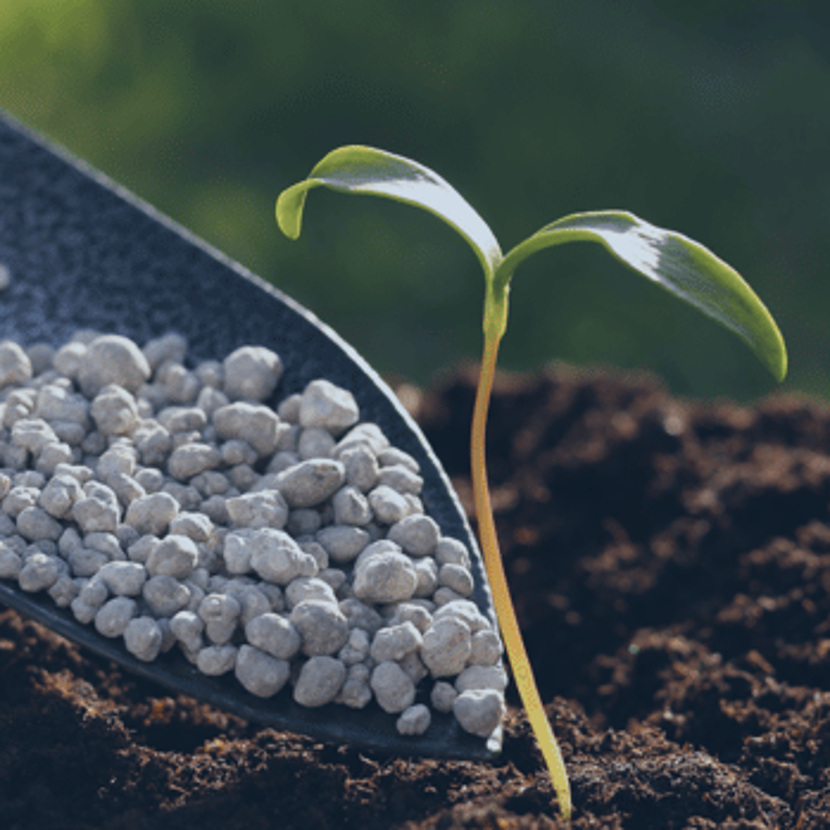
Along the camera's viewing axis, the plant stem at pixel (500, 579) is 251 mm out.
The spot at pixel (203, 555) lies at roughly 265 mm from the camera.
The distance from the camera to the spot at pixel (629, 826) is 253 mm.
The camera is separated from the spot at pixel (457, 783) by 259 mm.
